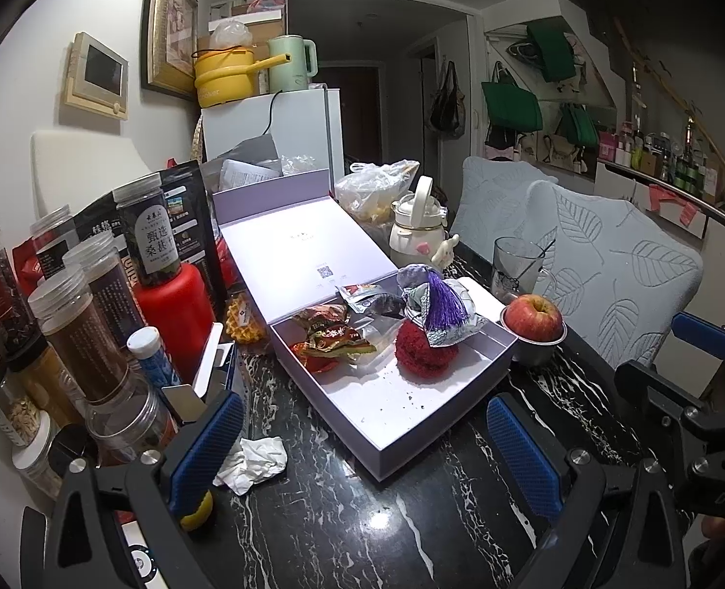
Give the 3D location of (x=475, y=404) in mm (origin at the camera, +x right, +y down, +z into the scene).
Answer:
(130, 125, 310)

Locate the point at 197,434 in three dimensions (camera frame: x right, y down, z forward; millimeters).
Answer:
(-52, 44, 76)

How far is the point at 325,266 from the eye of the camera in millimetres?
446

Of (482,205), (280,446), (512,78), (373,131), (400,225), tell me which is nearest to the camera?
(280,446)

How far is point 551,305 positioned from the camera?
336mm

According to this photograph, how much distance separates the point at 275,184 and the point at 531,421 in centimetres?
51.6

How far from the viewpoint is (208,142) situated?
0.875 metres

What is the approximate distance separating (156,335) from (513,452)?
0.881 feet

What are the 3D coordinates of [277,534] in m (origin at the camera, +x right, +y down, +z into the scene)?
(-0.076, 0.211, 0.193)

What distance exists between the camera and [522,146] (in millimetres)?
1750

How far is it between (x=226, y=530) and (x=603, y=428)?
0.426 meters

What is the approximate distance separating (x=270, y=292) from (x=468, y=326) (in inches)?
10.35

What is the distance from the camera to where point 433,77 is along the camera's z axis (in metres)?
2.396

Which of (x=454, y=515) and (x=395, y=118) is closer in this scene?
(x=454, y=515)

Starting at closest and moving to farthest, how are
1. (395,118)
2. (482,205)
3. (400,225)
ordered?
(400,225)
(482,205)
(395,118)

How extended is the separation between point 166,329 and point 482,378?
34.6 centimetres

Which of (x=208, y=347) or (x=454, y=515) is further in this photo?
(x=208, y=347)

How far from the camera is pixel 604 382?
30.6 centimetres

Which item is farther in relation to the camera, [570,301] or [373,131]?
[373,131]

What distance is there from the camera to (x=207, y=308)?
32.7cm

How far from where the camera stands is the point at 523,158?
181.9 cm

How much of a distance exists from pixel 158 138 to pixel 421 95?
2.910 meters

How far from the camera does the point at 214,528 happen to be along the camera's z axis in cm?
18.8
